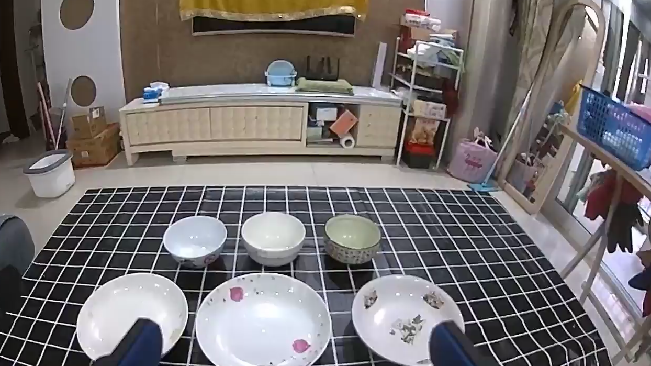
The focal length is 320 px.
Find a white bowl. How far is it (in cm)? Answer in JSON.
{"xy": [272, 238], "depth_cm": 55.1}
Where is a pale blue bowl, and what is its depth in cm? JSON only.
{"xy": [194, 241], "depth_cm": 54.1}
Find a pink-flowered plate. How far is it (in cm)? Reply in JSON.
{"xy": [262, 325], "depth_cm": 41.2}
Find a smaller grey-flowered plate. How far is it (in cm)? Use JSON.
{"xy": [404, 318], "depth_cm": 41.5}
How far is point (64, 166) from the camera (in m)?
1.645
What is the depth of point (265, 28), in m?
1.797
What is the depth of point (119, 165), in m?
2.019
